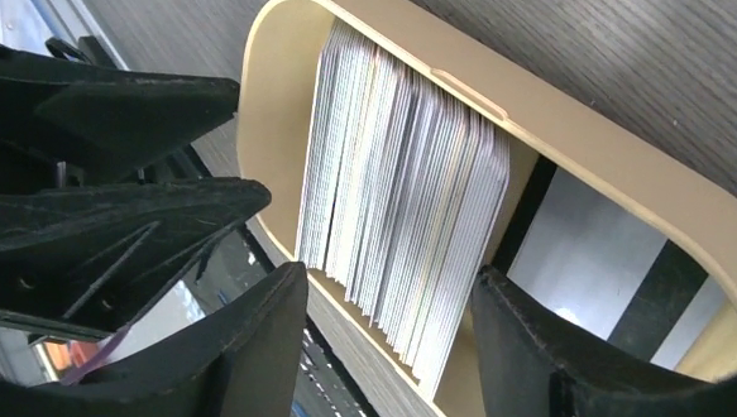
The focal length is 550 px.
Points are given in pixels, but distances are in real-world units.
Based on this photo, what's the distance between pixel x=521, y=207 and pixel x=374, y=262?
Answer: Roughly 52 millimeters.
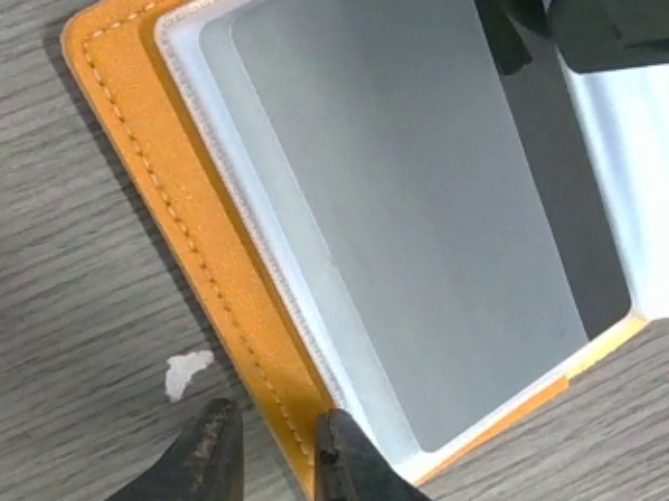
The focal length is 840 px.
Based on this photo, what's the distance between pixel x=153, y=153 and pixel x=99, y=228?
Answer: Roughly 16 millimeters.
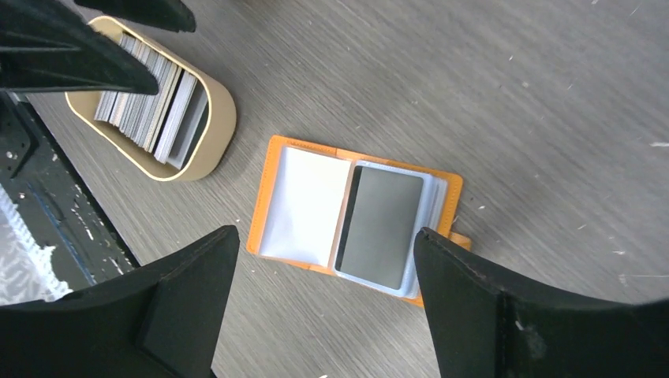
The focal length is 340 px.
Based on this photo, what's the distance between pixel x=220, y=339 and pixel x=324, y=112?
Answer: Roughly 239 millimeters.
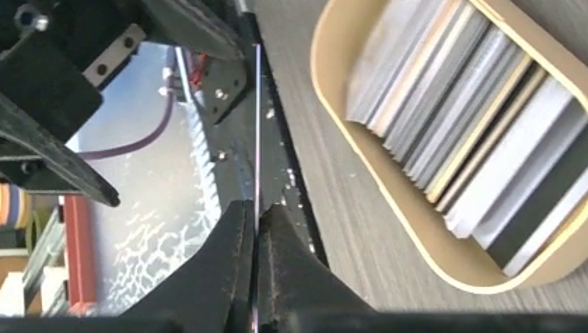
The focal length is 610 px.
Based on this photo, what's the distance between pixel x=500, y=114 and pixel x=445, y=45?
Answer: Roughly 43 millimeters.
